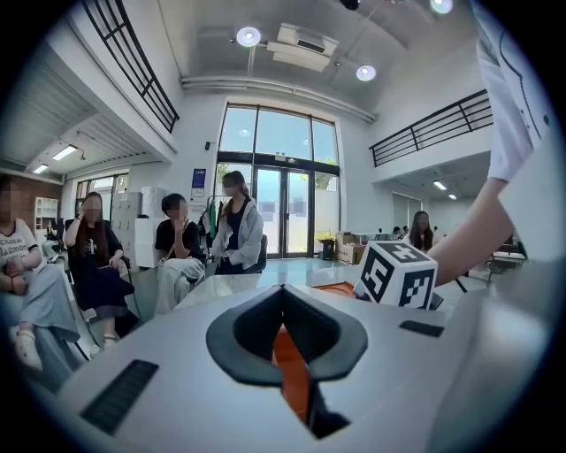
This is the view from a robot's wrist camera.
depth at the spot at (159,213)	6.2 feet
depth at the spot at (249,149)	8.4 feet
depth at the spot at (338,224)	10.0 feet
